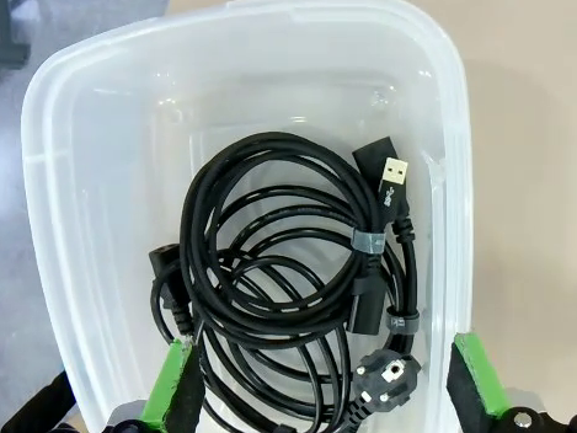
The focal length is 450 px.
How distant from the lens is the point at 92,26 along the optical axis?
1.279 metres

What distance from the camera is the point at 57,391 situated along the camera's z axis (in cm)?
130.8

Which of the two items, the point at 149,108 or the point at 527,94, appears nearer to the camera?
the point at 527,94

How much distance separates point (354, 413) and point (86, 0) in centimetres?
149.5

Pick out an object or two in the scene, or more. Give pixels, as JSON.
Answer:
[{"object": "clear plastic tub", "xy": [242, 5]}]

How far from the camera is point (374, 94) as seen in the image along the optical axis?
25.7 centimetres

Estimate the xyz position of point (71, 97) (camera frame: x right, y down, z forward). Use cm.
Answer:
(-11.2, -6.1, 20.7)

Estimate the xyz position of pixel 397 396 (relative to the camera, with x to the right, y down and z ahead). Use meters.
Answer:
(0.060, 0.101, 0.230)

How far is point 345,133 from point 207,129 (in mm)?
90

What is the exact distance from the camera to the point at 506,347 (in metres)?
0.280

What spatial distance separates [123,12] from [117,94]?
4.038ft

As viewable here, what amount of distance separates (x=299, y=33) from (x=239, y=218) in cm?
13.9

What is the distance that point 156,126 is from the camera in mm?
286

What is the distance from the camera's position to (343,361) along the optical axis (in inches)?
10.44

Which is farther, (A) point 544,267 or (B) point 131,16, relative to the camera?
(B) point 131,16

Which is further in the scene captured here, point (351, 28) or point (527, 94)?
point (527, 94)

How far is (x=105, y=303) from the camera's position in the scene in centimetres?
25.6

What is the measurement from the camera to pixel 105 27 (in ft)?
4.173
